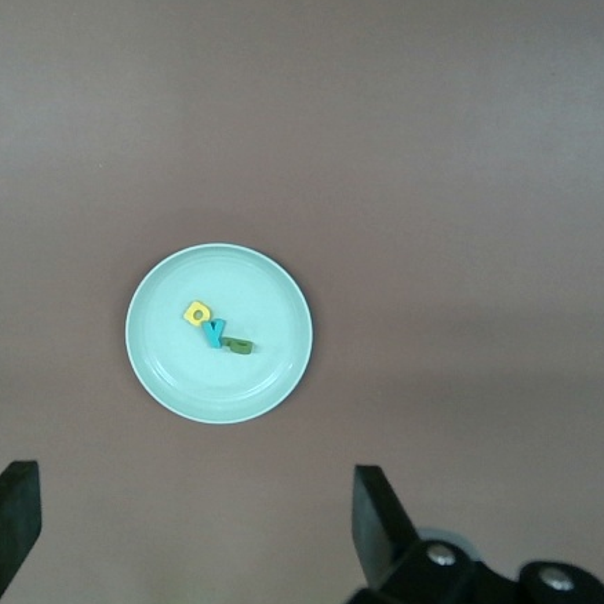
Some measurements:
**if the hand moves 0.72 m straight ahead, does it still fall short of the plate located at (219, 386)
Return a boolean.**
False

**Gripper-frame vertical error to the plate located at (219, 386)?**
0.108 m down

